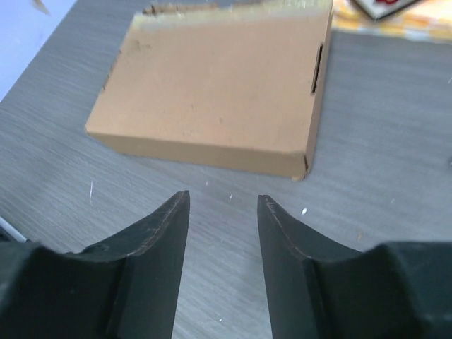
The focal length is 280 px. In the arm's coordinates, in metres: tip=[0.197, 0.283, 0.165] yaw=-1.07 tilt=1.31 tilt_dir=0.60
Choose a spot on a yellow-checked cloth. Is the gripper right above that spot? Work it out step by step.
Yellow-checked cloth: at (426, 20)
Where the gripper would land: (271, 244)
Offset right in the image: about 0.185 m
Offset up in the image: about 0.226 m
Image right, in the arm's axes = (cos(yaw), sin(yaw)) = (cos(-1.07), sin(-1.07)) = (0.480, -0.877)
Image up, in the arm's axes = (-sin(yaw), cos(yaw)) = (0.877, 0.480)
Move = offset right * image right + offset up * image up = 0.185 * (0.480, -0.877) + 0.226 * (0.877, 0.480) = (0.287, -0.054) m
Goal = tip + move = (0.197, 0.283) + (0.287, -0.054) = (0.484, 0.229) m
Distance to move = sqrt(0.287^2 + (-0.054)^2) = 0.292 m
Lined up (within 0.02 m)? 0.292 >= 0.02, so no
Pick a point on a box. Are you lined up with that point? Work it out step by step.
Box: at (214, 86)
Where the gripper would land: (271, 244)
Offset right in the image: about -0.041 m
Offset up in the image: about 0.157 m
Image right, in the arm's axes = (cos(yaw), sin(yaw)) = (cos(-1.07), sin(-1.07)) = (0.480, -0.877)
Image up, in the arm's axes = (-sin(yaw), cos(yaw)) = (0.877, 0.480)
Move = offset right * image right + offset up * image up = -0.041 * (0.480, -0.877) + 0.157 * (0.877, 0.480) = (0.118, 0.111) m
Goal = tip + move = (0.197, 0.283) + (0.118, 0.111) = (0.315, 0.394) m
Distance to move = sqrt(0.118^2 + 0.111^2) = 0.162 m
Lined up (within 0.02 m)? 0.162 >= 0.02, so no
